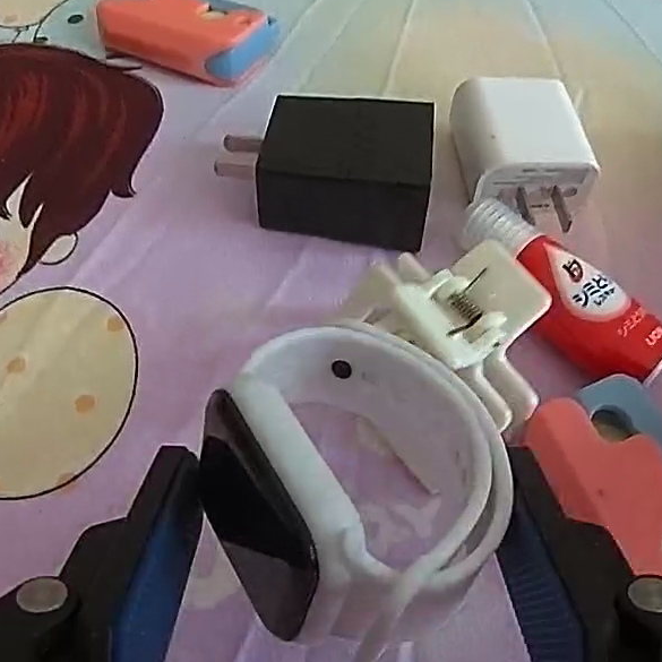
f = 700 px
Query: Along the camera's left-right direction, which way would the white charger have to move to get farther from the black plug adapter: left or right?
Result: Right
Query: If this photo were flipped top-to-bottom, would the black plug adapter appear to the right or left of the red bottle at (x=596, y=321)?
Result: Left
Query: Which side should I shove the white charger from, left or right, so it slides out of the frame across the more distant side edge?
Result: Right
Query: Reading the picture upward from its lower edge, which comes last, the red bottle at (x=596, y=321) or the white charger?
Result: The white charger
